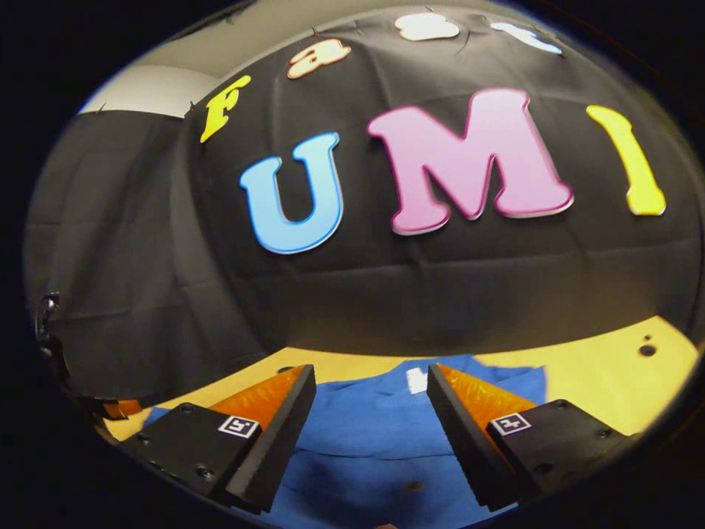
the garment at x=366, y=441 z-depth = 23.2 cm
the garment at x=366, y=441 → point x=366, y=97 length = 71.8 cm
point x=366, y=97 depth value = 39.9 cm
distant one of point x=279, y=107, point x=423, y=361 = point x=279, y=107
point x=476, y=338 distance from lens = 41.6 cm
